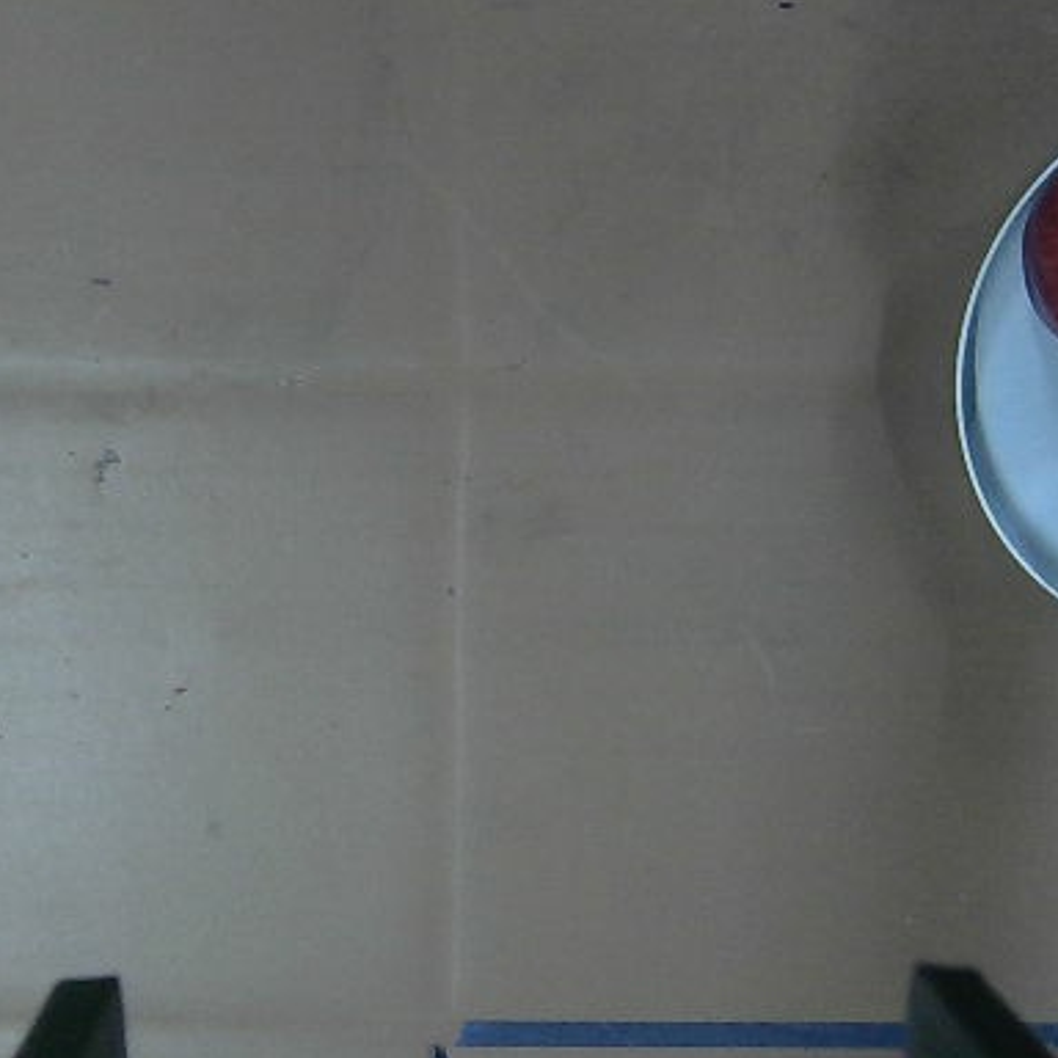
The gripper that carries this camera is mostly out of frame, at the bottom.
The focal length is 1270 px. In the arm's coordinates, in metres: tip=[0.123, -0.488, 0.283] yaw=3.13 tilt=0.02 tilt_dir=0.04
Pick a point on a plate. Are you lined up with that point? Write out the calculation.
Plate: at (1048, 417)
Going straight down, the gripper lands at: (467, 633)
Gap right in the picture ≈ 0.191 m
Gap up in the picture ≈ 0.070 m
Picture right, in the arm's axes = (cos(yaw), sin(yaw)) = (cos(3.13), sin(3.13)) = (-1.000, 0.012)
Picture up, in the arm's axes = (-sin(yaw), cos(yaw)) = (-0.012, -1.000)
Move = gap right × picture right + gap up × picture up = 0.191 × (-1.000, 0.012) + 0.070 × (-0.012, -1.000) = (-0.192, -0.068) m
Target = tip + move = (0.123, -0.488) + (-0.192, -0.068) = (-0.069, -0.556) m
Length of the move = √((-0.192)² + (-0.068)²) = 0.204 m
Lined up (within 0.02 m)? 0.204 ≥ 0.02, so no
